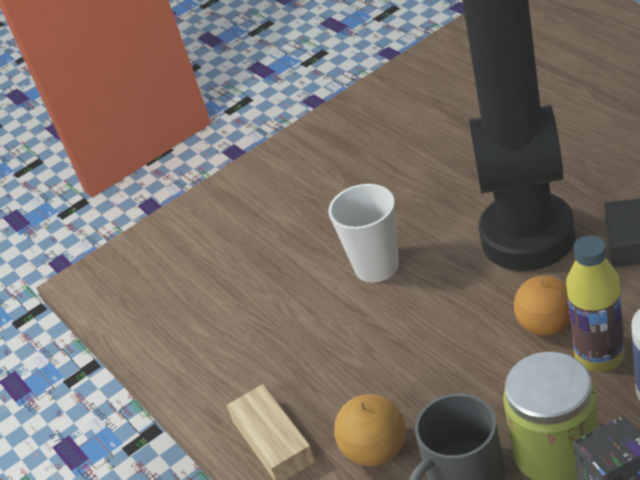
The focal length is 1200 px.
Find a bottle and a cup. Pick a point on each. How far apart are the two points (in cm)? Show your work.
Bottle: pixel (595, 307), depth: about 119.2 cm
Cup: pixel (371, 240), depth: about 137.2 cm
Gap across the image: about 22.5 cm
Depth gap = 137.2 - 119.2 = 18.0 cm
Distance = sqrt(gap across the image^2 + depth gap^2) = sqrt(22.5^2 + 18.0^2) = 28.8 cm
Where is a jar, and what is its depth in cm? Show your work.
Position in the image: (549, 413)
Edges: (506, 416), (597, 416)
Size in the image = 597 - 506 = 91 px
Actual size: about 8.4 cm
Distance = focal length * actual size / size in the image = 1200 * 8.4 / 91 = 110.8 cm
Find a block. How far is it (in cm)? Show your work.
Position in the image: (270, 433)
Edges: (251, 447), (289, 420)
Size in the image = sqrt((289 - 251)^2 + (447 - 420)^2) = 47 px
Actual size: about 4.9 cm
Distance = focal length * actual size / size in the image = 1200 * 4.9 / 47 = 125.1 cm
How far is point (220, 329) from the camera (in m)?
1.426
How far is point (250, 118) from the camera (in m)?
2.812
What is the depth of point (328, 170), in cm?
160.5
